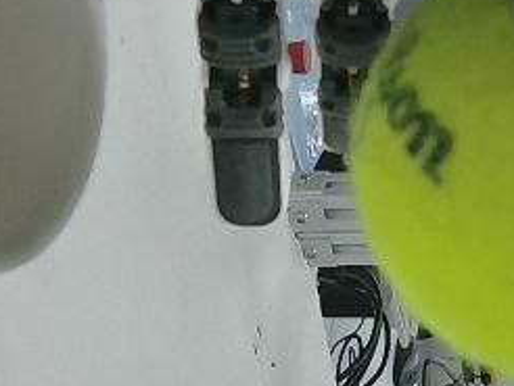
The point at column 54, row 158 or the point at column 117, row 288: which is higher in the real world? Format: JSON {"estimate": "point at column 54, row 158"}
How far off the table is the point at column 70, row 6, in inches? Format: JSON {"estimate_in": 3.3}
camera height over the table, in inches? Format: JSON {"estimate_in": 7.2}
